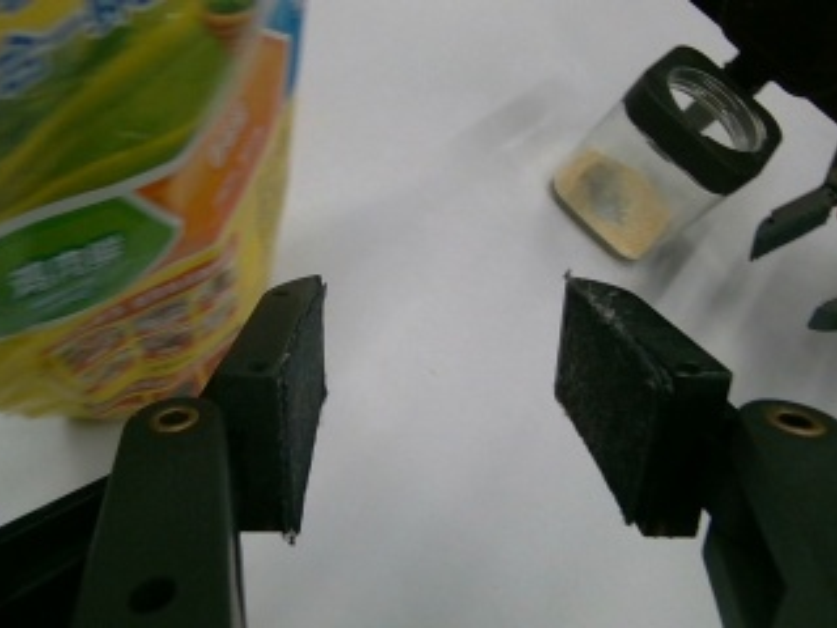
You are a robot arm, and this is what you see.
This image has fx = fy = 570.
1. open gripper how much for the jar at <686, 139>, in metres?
0.067 m.
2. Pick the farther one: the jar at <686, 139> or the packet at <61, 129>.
The jar.
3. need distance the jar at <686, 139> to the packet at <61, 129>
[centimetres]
26.4 cm.
